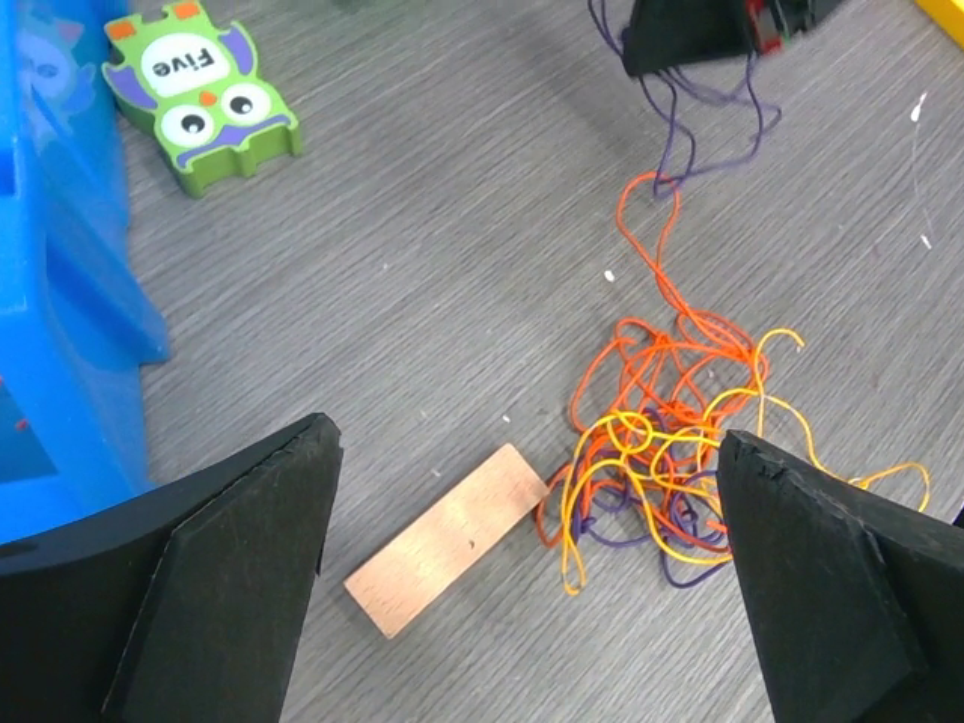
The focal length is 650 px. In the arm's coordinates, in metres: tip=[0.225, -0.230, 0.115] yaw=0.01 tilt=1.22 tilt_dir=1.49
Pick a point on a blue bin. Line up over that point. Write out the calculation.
Blue bin: at (54, 482)
Spot straight below the gripper: (470, 497)
Error right in the picture ≈ -0.113 m
Error up in the picture ≈ -0.006 m (measured parallel to the ground, though from here the point appears above the landing spot)
Picture right, in the arm's axes = (cos(yaw), sin(yaw)) = (cos(0.01), sin(0.01)) = (1.000, 0.010)
Picture up, in the arm's axes = (-sin(yaw), cos(yaw)) = (-0.010, 1.000)
Move = error right × picture right + error up × picture up = -0.113 × (1.000, 0.010) + (-0.006) × (-0.010, 1.000) = (-0.113, -0.007) m
New position = tip + move = (0.225, -0.230) + (-0.113, -0.007) = (0.112, -0.237) m
Length of the move = √((-0.113)² + (-0.007)²) = 0.113 m
Lined up before moving (within 0.02 m)? 0.113 ≥ 0.02, so no
